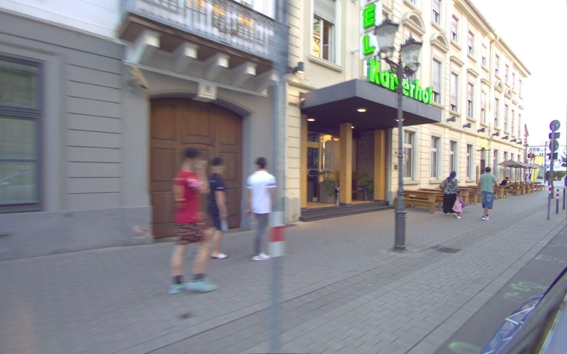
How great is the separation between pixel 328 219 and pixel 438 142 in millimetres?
10101

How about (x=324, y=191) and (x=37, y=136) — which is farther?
(x=324, y=191)

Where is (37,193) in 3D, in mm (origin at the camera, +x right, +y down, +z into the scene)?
(-4093, 323, 4958)

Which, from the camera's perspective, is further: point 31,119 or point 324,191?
point 324,191

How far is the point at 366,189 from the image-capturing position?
1277 cm

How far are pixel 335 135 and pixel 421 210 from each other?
443 cm

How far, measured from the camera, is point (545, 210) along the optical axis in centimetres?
1201

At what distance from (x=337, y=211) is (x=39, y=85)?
8.13 metres

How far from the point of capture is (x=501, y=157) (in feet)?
76.4

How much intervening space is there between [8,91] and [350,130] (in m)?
11.1

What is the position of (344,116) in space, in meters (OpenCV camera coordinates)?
(2.29, -1.96, 10.39)

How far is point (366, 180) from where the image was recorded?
1265 centimetres

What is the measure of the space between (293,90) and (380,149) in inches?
438

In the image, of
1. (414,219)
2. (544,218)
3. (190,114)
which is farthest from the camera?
(544,218)

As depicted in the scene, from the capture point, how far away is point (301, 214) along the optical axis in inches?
351

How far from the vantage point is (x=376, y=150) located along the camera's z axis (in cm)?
1238

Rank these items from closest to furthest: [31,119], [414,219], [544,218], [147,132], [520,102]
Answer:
1. [31,119]
2. [147,132]
3. [414,219]
4. [544,218]
5. [520,102]

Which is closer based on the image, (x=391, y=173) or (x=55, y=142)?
(x=55, y=142)

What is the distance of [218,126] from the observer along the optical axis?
25.1ft

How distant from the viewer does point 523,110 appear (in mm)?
28694

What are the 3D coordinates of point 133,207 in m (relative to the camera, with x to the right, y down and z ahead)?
(-2.93, 0.65, 5.87)

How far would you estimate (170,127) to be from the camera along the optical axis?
22.4 feet

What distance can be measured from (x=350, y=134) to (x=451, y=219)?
5.23 meters
